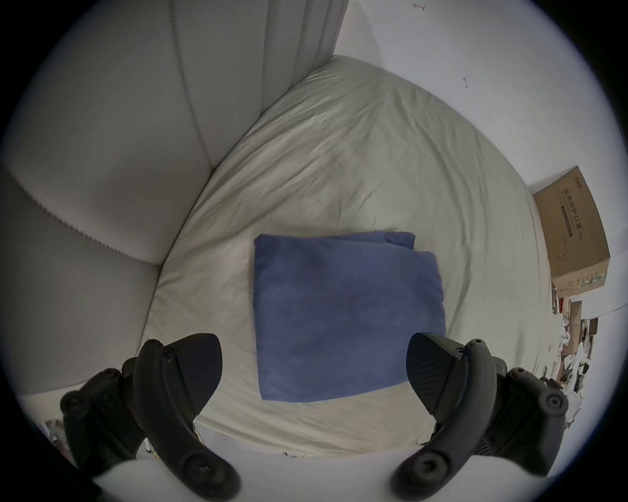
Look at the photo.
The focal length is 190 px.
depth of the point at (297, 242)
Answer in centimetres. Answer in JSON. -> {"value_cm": 21.7}
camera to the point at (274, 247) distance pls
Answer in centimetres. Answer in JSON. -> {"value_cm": 21.2}
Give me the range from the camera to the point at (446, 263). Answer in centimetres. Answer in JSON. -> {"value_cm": 25.9}
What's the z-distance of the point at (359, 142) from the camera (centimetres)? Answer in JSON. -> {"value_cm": 29.7}
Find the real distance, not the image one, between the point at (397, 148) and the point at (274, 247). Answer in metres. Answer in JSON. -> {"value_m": 0.313}
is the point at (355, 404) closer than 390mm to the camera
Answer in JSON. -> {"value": true}
